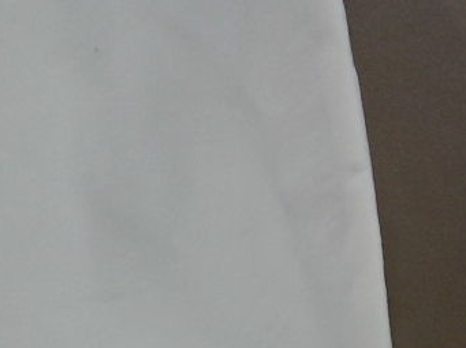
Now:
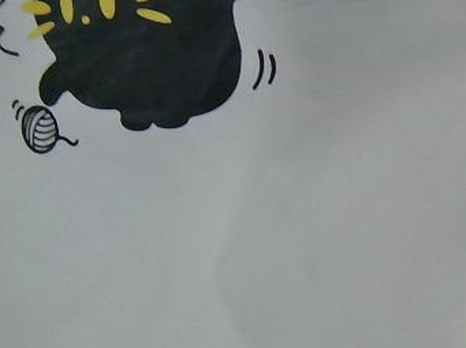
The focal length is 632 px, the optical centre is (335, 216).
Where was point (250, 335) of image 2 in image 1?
out of view
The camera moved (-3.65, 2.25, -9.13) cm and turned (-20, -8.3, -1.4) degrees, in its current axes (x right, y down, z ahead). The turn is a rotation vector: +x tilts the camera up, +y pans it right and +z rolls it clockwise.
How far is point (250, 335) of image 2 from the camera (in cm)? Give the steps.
In image 1: out of view, so can't triangulate
Depth by eye ≈ 34.2 cm
